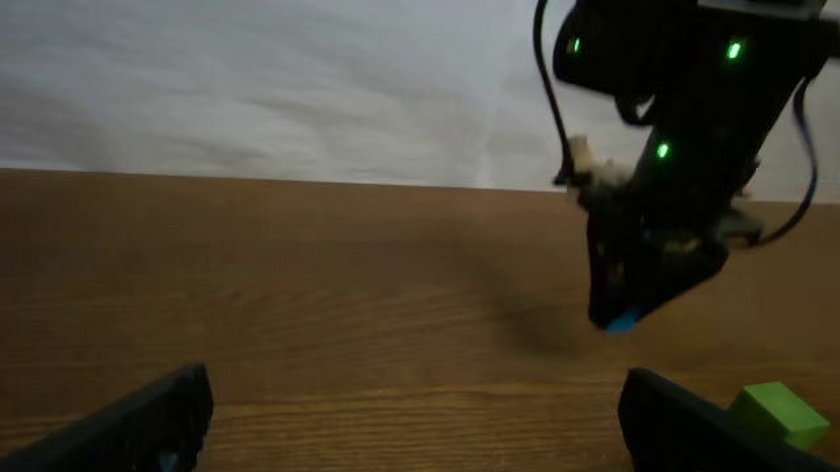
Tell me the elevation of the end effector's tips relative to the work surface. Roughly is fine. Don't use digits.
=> one hundred seventy-eight millimetres
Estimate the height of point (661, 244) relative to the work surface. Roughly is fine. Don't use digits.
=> one hundred forty-nine millimetres
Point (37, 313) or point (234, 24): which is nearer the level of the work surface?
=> point (37, 313)
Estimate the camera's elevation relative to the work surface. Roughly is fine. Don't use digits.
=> two hundred fifty-seven millimetres
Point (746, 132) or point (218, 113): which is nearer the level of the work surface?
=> point (218, 113)
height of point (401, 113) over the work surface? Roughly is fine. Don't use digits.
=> one hundred ten millimetres
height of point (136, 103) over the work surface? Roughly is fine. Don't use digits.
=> ninety-six millimetres
